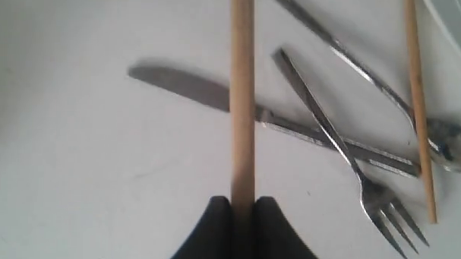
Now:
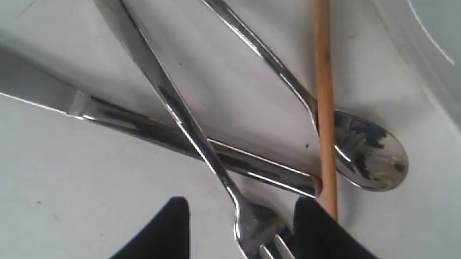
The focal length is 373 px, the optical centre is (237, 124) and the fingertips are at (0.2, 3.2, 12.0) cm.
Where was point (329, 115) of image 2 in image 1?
[423, 119]
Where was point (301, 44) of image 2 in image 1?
[400, 73]
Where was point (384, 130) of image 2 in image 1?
out of view
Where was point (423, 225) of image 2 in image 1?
out of view
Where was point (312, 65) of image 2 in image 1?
[409, 86]
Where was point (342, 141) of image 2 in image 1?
[433, 137]
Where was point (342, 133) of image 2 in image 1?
[432, 131]
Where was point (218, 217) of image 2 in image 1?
[348, 190]
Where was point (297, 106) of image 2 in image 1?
[399, 115]
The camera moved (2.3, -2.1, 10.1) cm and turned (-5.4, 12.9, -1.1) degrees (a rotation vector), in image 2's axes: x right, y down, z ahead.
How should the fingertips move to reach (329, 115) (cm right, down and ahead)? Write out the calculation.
Match in image 1: (423, 119)
Lens distortion: small
Without the rotation = (423, 119) rotated by (5.4, -12.9, 1.1) degrees = (328, 88)
Shift in y = 88 - 115 = -27 px
Pixels from centre = 88 - 124 = -36 px
Depth = (focal length * move down - pixels from centre * move ahead) / shift = (373 * (-2.1) - (-36) * 10.1) / (-27) = (-783.3 - (-363.6)) / (-27) = -419.7 / (-27) = 15.5 cm
Right of the camera = (x - centre x) * depth / focal length = (329 - 237) * 15.5 / 373 = 3.8 cm
Down from the camera = (y - centre y) * depth / focal length = (115 - 124) * 15.5 / 373 = -0.4 cm
From the fingertips = (right, down, depth) - fingertips = (3.8, -0.4, 15.5) - (0.2, 3.2, 12.0) = (3.6, -3.6, 3.5) cm
Between the fingers? no
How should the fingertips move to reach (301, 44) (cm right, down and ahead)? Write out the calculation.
Match in image 1: (400, 73)
Lens distortion: small
Without the rotation = (400, 73) rotated by (5.4, -12.9, 1.1) degrees = (310, 43)
Shift in x = 310 - 301 = 9 px, too small to triangulate
Estimated depth ~ 16.7 cm
Right of the camera = (x - centre x) * depth / focal length = (301 - 237) * 16.7 / 373 = 2.9 cm
Down from the camera = (y - centre y) * depth / focal length = (44 - 124) * 16.7 / 373 = -3.6 cm
From the fingertips = (right, down, depth) - fingertips = (2.9, -3.6, 16.7) - (0.2, 3.2, 12.0) = (2.7, -6.8, 4.7) cm
Between the fingers? no
